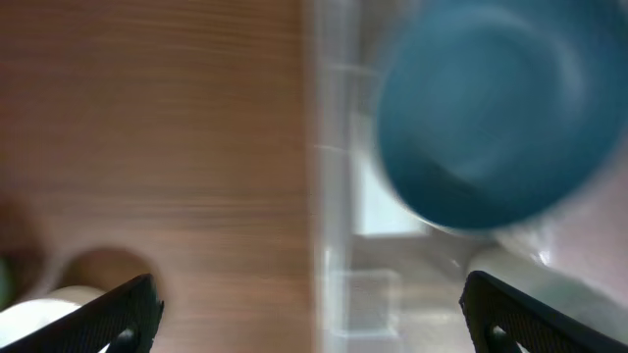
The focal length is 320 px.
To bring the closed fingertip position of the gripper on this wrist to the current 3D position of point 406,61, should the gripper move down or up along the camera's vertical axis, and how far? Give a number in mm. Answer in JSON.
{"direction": "up", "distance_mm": 133}

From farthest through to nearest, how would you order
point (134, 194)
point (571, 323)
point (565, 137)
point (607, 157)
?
point (134, 194)
point (565, 137)
point (607, 157)
point (571, 323)

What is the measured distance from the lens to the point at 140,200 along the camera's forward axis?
317 mm

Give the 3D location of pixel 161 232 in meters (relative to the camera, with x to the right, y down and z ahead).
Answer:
(-0.156, 0.056, 0.324)

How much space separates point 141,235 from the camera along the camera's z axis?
0.32 metres

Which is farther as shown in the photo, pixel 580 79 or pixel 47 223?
pixel 47 223

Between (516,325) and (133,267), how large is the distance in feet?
1.16

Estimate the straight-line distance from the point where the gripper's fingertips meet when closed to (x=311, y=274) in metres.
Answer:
0.25

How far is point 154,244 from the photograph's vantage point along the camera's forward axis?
0.33 meters

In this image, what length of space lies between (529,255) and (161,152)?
40.0cm

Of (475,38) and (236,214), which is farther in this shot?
(236,214)

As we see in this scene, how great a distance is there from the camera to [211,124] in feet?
1.01

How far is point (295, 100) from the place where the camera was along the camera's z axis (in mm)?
306

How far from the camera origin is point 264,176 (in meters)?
0.32

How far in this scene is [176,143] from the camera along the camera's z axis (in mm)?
309

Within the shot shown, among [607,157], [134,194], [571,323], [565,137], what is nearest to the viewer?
[571,323]

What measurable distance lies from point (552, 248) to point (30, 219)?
0.55 m

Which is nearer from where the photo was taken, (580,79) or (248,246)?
(580,79)

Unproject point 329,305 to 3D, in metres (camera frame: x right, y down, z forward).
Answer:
(0.016, 0.139, 0.345)

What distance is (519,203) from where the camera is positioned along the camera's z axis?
0.897 ft

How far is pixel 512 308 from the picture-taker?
0.240ft

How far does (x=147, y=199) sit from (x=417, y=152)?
0.877 ft

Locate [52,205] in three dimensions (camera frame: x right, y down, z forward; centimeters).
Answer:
(-26.2, 2.8, 31.4)

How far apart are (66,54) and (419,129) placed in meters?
0.33

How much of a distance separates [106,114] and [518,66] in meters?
0.38

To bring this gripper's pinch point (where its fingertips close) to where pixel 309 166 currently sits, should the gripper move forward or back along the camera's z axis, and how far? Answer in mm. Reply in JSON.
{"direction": "forward", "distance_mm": 223}

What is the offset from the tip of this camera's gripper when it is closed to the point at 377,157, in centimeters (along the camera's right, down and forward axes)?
(5.5, -5.1, 18.3)
